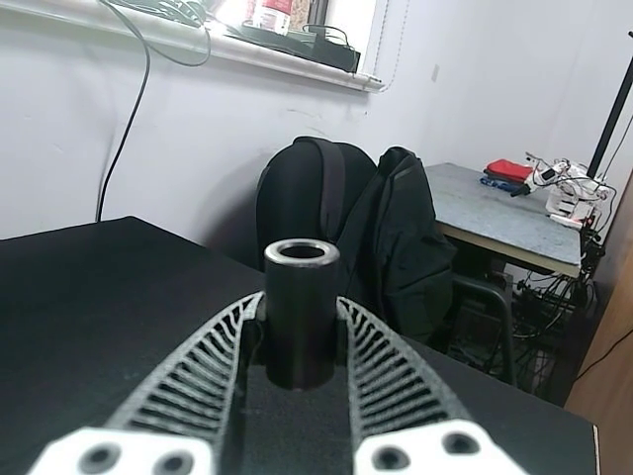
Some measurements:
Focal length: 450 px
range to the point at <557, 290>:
1661 millimeters
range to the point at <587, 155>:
1811 millimeters
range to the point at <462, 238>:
994 millimeters
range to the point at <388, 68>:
1264 millimeters
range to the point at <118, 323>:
428 millimeters
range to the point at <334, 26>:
999 millimeters
